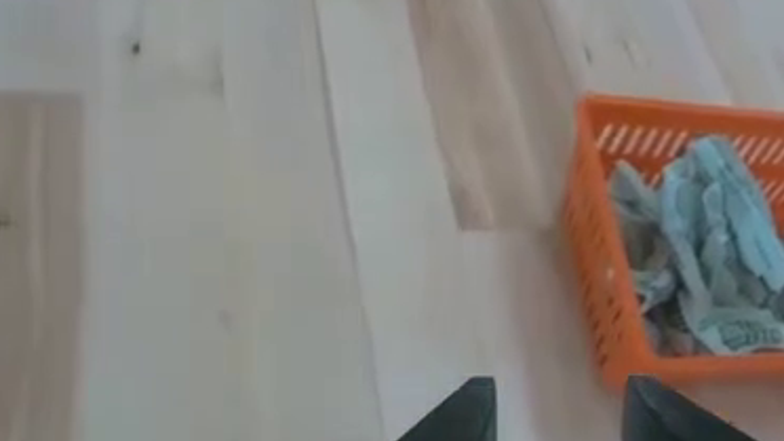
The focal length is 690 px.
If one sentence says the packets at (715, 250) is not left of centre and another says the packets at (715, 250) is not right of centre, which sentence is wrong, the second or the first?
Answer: the second
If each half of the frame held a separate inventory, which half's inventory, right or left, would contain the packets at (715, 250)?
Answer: right
